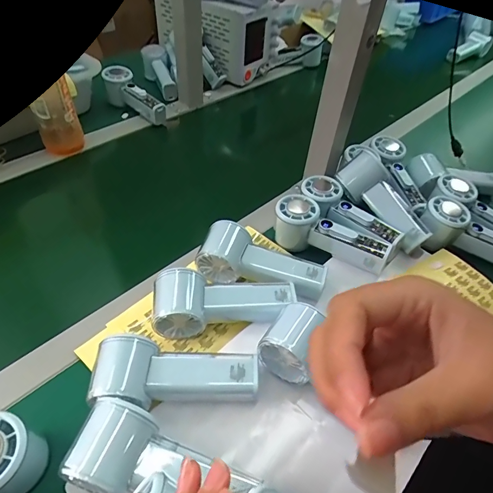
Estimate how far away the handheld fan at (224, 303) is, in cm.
39.9
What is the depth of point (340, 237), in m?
0.450
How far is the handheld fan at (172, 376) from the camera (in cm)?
34.3
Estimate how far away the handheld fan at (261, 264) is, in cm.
43.9
